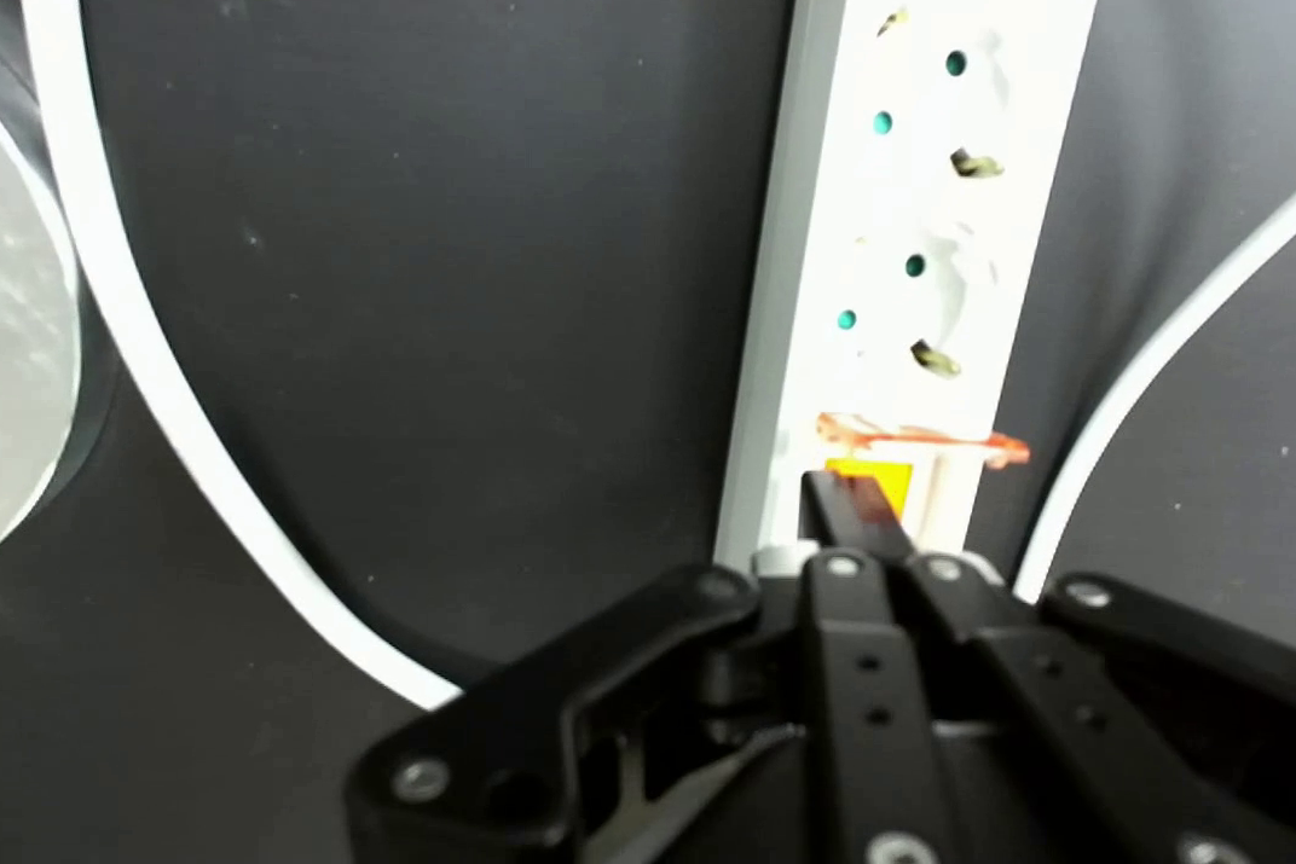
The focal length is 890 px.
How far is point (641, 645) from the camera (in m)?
0.11
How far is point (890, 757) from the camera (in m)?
0.08
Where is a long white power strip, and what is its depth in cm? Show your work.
Pixel: (929, 86)
Opposite edges: (759, 257), (1023, 296)
Span in pixels = √((1023 - 759)² + (296 - 257)²) = 267 px
Actual span ≈ 5.9 cm
Distance from the camera = focal length × actual span / span in pixels = 890 × 5.9 / 267 = 19.7 cm
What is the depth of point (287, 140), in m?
0.19
